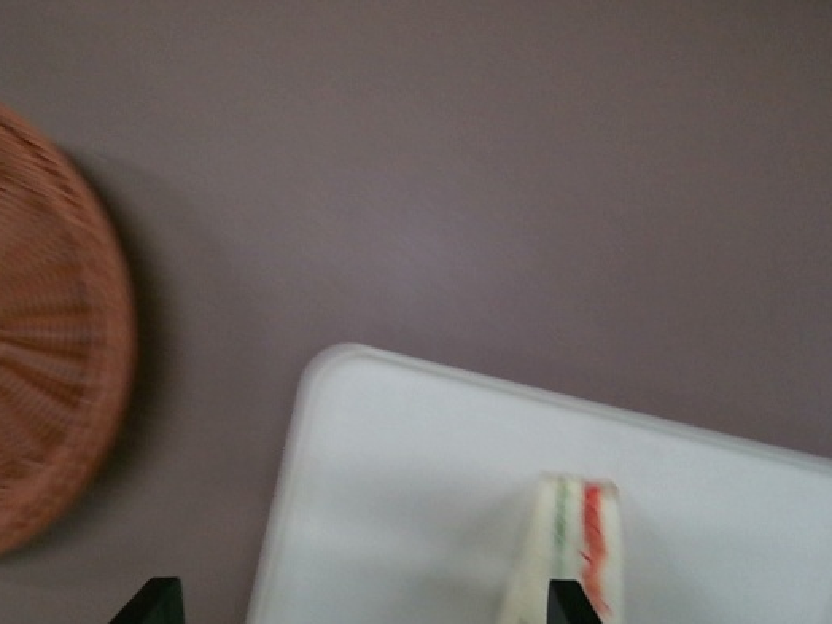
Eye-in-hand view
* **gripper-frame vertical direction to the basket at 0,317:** up
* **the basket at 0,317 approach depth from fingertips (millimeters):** 254
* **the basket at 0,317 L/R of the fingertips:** left
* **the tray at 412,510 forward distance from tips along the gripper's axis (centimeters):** 23.3
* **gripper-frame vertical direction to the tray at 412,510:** down
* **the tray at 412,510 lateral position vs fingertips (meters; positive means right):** 0.011
